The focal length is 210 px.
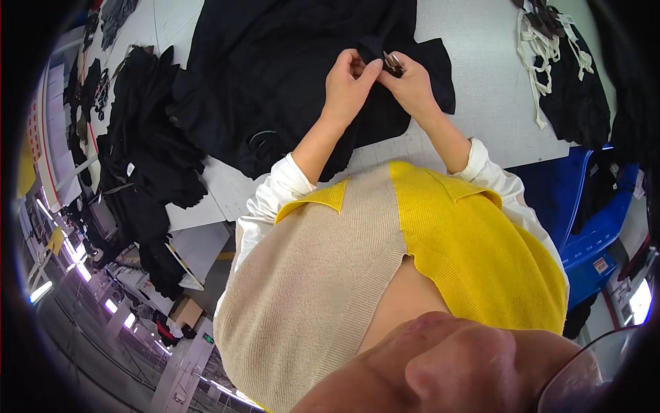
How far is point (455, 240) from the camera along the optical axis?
7.71 inches

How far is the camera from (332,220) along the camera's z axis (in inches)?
9.38

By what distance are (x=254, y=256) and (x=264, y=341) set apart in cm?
8.8

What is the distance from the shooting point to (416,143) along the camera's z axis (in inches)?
18.03

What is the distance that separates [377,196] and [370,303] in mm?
135

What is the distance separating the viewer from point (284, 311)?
0.172m

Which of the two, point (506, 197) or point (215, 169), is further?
point (215, 169)

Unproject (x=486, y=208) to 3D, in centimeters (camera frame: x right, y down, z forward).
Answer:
(17.1, 1.0, 20.6)

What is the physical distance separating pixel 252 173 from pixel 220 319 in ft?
1.140

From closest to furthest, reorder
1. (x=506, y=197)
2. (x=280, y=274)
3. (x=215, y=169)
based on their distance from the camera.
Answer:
(x=280, y=274), (x=506, y=197), (x=215, y=169)

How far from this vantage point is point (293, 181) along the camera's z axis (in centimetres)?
29.9

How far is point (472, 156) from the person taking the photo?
0.274 meters

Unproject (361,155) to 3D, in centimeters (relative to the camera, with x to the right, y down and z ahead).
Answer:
(4.6, -10.5, 49.3)

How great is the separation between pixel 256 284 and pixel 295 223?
0.325 ft

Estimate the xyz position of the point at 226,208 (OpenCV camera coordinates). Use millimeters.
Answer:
(-399, 28, 657)

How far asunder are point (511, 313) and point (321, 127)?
315 mm

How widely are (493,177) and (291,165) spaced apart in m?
0.318

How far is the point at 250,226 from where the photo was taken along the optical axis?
0.945ft

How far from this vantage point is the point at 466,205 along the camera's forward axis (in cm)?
21.8

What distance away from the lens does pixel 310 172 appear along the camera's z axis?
1.014 ft

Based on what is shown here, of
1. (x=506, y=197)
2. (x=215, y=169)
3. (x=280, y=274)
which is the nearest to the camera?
(x=280, y=274)

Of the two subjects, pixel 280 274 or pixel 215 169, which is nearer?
pixel 280 274

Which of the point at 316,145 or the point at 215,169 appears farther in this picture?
the point at 215,169
